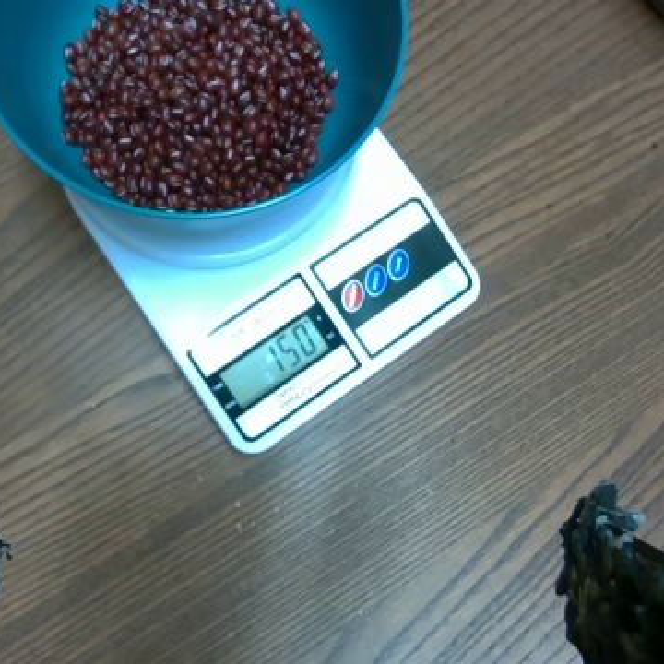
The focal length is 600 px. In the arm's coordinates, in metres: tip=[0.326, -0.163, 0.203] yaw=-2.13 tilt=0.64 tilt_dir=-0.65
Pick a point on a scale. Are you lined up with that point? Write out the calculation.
Scale: at (329, 323)
Where the gripper would land, going straight down: (255, 476)
Offset right in the picture ≈ 0.035 m
Offset up in the picture ≈ 0.075 m
Picture right, in the arm's axes = (cos(yaw), sin(yaw)) = (cos(-2.13), sin(-2.13)) = (-0.531, -0.848)
Picture up, in the arm's axes = (-sin(yaw), cos(yaw)) = (0.848, -0.531)
Move = offset right * picture right + offset up * picture up = 0.035 * (-0.531, -0.848) + 0.075 * (0.848, -0.531) = (0.045, -0.070) m
Target = tip + move = (0.326, -0.163) + (0.045, -0.070) = (0.371, -0.233) m
Distance to move = sqrt(0.045^2 + (-0.070)^2) = 0.083 m
Lined up (within 0.02 m)? 0.083 >= 0.02, so no
